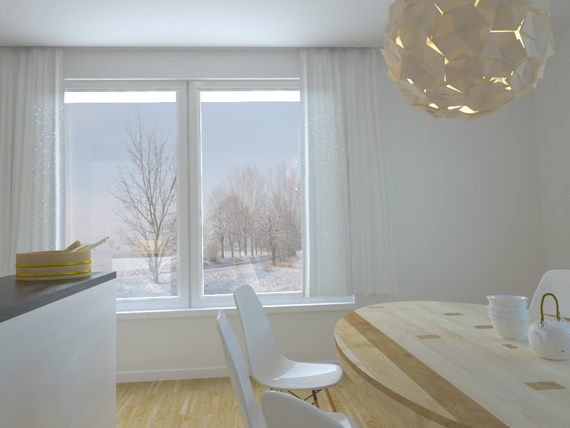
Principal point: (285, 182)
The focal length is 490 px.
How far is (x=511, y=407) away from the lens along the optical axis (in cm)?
122

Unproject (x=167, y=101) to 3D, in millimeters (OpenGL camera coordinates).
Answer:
(-1006, 701, -4232)

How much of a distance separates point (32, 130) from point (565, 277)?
391 cm

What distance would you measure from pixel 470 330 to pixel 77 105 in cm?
352

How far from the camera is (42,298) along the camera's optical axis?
1.89 meters

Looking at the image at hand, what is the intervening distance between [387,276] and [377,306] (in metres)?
1.35

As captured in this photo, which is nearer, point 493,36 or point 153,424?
point 493,36

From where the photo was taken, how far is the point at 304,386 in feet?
7.38

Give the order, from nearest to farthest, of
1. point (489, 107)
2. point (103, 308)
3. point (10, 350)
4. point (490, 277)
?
point (10, 350) → point (489, 107) → point (103, 308) → point (490, 277)

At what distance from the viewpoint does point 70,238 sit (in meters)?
4.06

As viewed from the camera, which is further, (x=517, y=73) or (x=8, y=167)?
(x=8, y=167)

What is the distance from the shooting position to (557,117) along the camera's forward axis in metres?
4.09

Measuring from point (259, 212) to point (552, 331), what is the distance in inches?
112

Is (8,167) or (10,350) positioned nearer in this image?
(10,350)

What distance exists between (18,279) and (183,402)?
58.5 inches

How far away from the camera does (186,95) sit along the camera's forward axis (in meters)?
4.26

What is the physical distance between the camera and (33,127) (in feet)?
13.0

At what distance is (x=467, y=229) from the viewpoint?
168 inches

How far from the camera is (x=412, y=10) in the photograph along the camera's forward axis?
5.96 feet

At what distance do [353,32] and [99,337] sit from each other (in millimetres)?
2828

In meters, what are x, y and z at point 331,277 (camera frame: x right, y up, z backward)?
(0.38, -0.77, -3.99)

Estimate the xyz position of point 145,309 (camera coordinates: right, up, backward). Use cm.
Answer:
(-114, -103, -403)

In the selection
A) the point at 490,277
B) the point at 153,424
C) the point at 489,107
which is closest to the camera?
the point at 489,107
